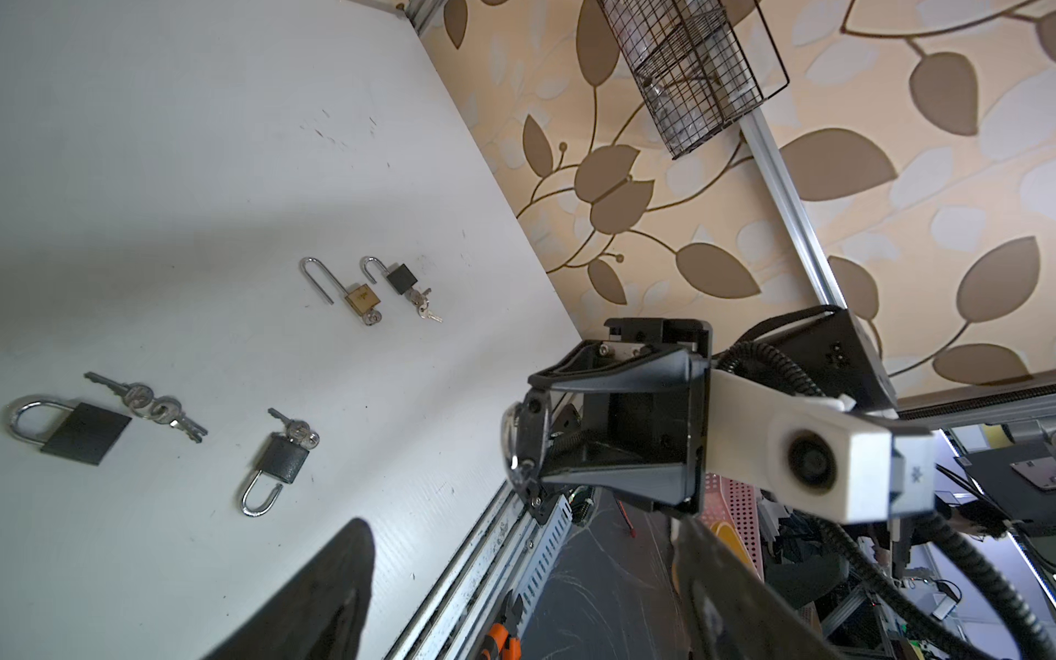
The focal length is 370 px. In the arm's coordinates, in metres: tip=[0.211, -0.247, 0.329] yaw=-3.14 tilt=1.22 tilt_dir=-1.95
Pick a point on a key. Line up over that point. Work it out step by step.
Key: at (137, 395)
Spot straight below the gripper: (225, 580)
Gap right in the picture ≈ -0.097 m
Gap up in the picture ≈ 0.107 m
Picture right, in the arm's axes = (cos(yaw), sin(yaw)) = (cos(-3.14), sin(-3.14)) = (-1.000, -0.002)
Picture up, in the arm's axes = (-sin(yaw), cos(yaw)) = (0.002, -1.000)
Move = gap right × picture right + gap up × picture up = -0.097 × (-1.000, -0.002) + 0.107 × (0.002, -1.000) = (0.097, -0.107) m
New position = tip + move = (0.211, -0.247) + (0.097, -0.107) = (0.308, -0.354) m
Distance to move = √(0.097² + (-0.107)²) = 0.144 m
Already lined up (within 0.02 m)? 0.144 ≥ 0.02, so no
